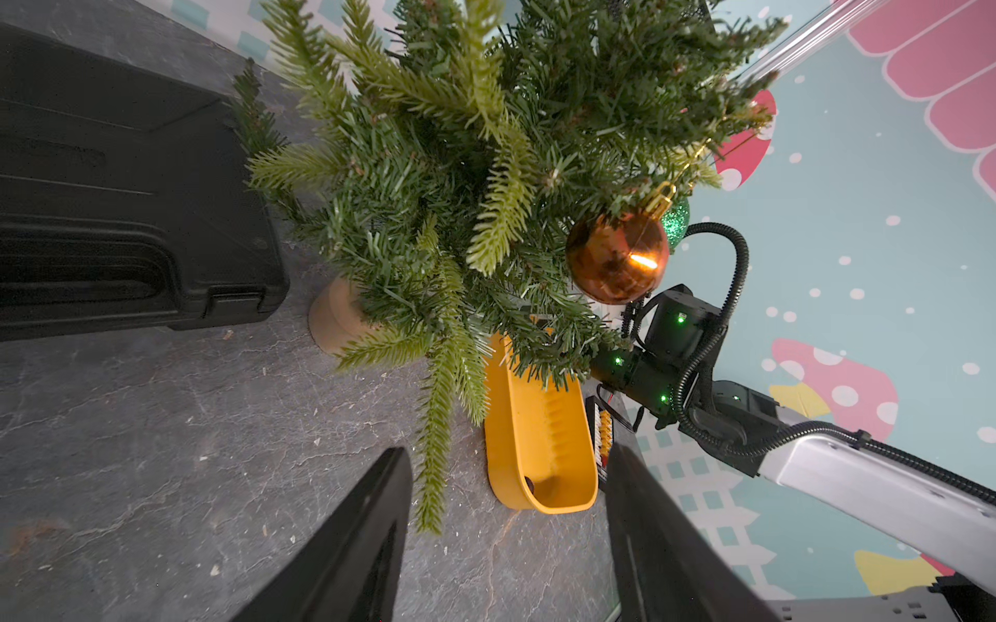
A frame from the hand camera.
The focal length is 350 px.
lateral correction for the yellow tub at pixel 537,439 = Right
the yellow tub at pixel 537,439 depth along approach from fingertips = 306 mm
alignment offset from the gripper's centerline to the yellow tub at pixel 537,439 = 54 mm right / 309 mm down
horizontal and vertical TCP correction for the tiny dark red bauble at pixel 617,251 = 52 mm right / 37 mm up
